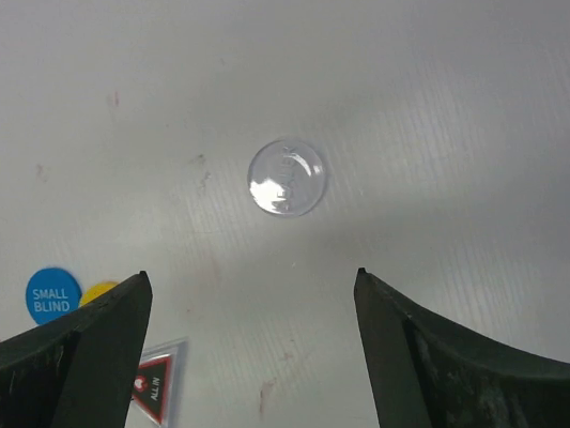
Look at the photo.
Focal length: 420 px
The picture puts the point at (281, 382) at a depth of 28.2 cm.
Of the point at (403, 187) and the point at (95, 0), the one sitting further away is the point at (95, 0).
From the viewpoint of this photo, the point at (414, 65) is 25.4 cm away.
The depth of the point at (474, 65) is 24.7 cm.
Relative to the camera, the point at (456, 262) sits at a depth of 25.4 cm.
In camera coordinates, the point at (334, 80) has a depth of 26.5 cm.
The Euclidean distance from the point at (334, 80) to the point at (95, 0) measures 18.4 cm.
